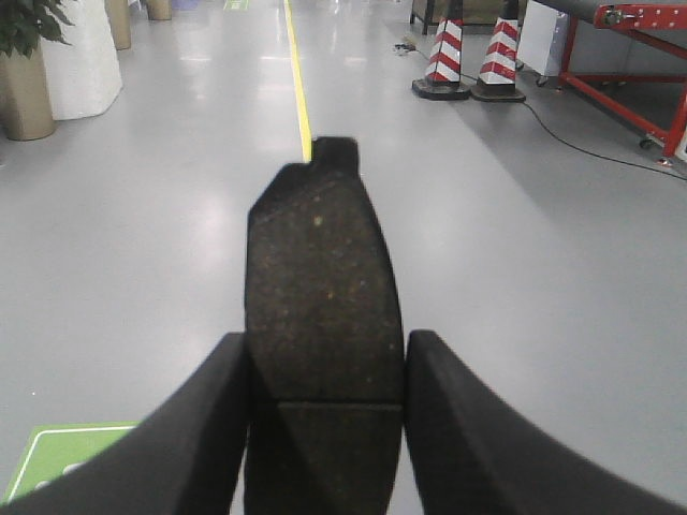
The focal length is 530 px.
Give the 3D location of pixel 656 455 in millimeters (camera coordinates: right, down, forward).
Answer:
(735, 498, 1194)

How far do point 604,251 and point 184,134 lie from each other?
7.059ft

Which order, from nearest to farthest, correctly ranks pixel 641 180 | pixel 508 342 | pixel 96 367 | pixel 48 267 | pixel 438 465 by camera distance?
pixel 438 465 → pixel 96 367 → pixel 508 342 → pixel 48 267 → pixel 641 180

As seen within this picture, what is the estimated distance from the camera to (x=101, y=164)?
2.572m

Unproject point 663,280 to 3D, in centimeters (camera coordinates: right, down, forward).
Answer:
(120.6, 16.6, 192.2)

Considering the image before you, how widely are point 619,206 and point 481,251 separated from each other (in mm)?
832

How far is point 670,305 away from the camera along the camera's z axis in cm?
180.5

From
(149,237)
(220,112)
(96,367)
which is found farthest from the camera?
(220,112)

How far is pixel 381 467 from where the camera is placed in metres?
0.117

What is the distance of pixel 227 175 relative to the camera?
250.6cm

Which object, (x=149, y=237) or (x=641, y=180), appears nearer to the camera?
(x=149, y=237)

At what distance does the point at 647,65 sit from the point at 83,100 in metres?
3.862

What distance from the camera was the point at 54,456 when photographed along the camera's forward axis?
1227 mm

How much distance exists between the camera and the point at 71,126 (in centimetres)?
298.2

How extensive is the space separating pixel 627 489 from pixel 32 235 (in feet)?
7.491

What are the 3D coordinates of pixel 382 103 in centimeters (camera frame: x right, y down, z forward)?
(35.2, -87.7, 353.3)

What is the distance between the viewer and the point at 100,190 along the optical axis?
2.351 metres

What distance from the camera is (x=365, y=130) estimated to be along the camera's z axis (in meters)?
3.101

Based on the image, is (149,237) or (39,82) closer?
(149,237)

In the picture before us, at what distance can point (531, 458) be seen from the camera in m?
0.072

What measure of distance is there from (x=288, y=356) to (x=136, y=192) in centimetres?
238.5

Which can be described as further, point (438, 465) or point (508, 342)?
point (508, 342)

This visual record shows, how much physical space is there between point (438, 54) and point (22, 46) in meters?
2.472
